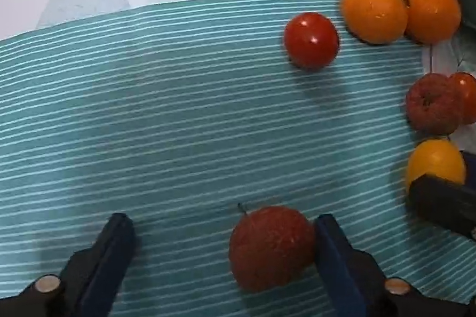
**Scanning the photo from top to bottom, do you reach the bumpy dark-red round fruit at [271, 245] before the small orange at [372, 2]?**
No

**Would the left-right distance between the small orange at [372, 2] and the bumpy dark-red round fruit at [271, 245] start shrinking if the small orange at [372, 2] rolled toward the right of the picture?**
No

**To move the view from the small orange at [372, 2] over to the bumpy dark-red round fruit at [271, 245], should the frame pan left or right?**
Left

